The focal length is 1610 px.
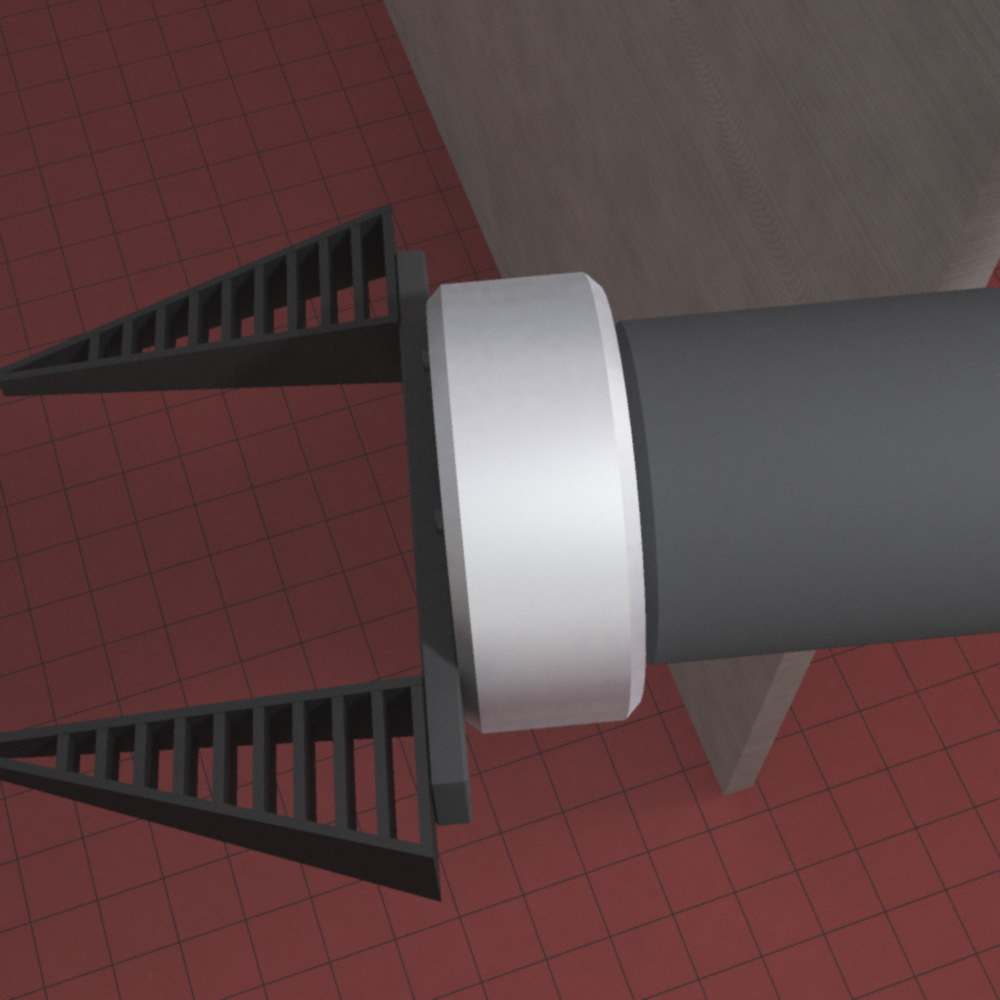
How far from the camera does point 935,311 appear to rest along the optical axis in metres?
0.273

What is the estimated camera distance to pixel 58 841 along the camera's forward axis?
3.322ft

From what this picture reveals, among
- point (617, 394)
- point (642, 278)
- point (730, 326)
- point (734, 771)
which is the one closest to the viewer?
point (617, 394)

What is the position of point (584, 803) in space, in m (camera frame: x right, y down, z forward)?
(0.054, 0.194, 1.027)

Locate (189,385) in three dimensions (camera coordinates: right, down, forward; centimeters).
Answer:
(-6.0, -2.2, 31.2)

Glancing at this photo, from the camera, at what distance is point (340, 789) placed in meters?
0.250

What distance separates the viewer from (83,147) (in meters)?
1.277

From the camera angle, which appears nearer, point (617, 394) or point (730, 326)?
point (617, 394)

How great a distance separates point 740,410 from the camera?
0.855 ft

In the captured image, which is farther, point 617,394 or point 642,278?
point 642,278

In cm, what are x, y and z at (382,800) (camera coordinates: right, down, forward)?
(-1.8, 4.6, 24.8)

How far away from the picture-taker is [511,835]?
3.337 feet

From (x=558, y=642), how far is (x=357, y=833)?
43 mm

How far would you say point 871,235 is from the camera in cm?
58.3

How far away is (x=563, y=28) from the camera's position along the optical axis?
2.875 ft

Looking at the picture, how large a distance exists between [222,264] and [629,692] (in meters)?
1.009

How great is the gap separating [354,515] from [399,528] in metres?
0.033

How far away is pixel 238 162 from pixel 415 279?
39.57 inches

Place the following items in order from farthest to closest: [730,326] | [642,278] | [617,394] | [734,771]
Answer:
[734,771] > [642,278] > [730,326] > [617,394]

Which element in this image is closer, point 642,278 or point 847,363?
point 847,363

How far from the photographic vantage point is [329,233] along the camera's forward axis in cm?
31.8

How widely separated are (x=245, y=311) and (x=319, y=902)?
28.89 inches

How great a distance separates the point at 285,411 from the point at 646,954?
457 mm
